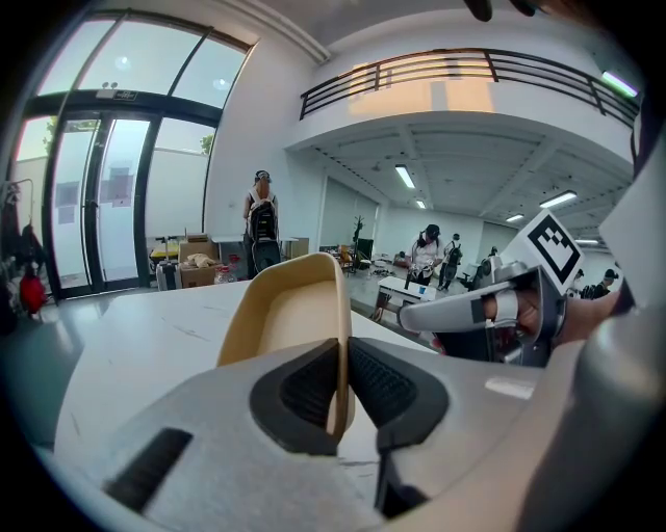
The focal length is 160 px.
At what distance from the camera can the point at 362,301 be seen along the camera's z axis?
9.229 feet

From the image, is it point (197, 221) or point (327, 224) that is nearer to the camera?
point (197, 221)

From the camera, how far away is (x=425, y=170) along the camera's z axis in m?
3.016

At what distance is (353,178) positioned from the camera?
4.204m

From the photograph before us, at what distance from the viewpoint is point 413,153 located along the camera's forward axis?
2.216 metres

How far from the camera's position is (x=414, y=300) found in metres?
1.530

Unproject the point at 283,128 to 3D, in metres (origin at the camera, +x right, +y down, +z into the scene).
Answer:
(-1.023, -2.616, 2.380)

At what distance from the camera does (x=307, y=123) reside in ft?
7.041

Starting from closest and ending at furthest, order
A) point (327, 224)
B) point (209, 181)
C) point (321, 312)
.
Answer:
point (321, 312)
point (209, 181)
point (327, 224)

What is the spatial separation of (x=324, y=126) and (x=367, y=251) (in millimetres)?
3545

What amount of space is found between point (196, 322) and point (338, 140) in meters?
3.384

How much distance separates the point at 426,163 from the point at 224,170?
12.314ft

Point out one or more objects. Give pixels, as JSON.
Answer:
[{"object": "container", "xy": [287, 311]}]

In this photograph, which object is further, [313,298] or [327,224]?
[327,224]

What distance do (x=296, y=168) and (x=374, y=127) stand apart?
1790 mm

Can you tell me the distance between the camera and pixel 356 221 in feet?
16.195

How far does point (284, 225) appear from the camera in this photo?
3.030m

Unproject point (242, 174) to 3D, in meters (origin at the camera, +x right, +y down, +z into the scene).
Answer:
(-1.561, -1.502, 2.181)
